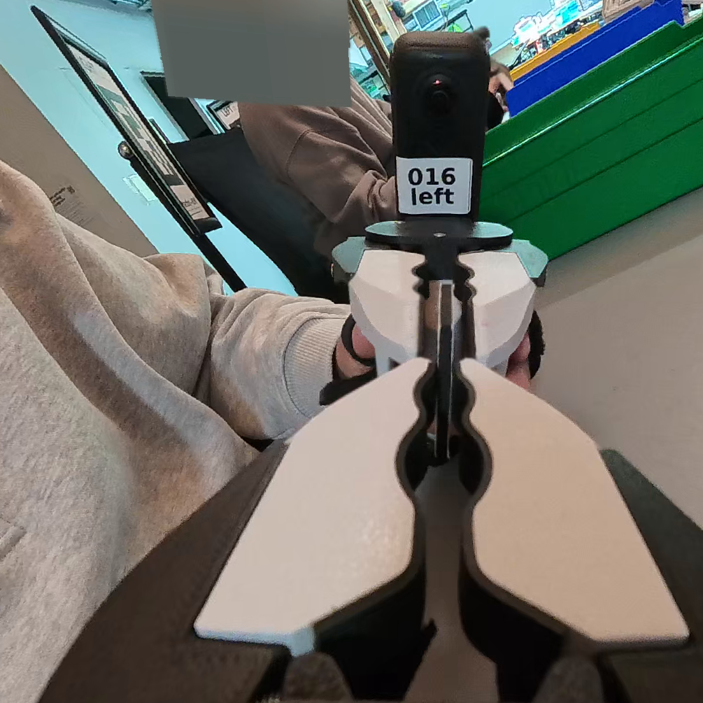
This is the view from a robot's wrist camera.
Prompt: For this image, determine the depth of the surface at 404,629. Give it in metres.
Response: 0.070 m

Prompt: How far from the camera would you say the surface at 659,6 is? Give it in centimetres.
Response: 72.4 cm

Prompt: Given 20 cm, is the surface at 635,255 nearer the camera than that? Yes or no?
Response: no

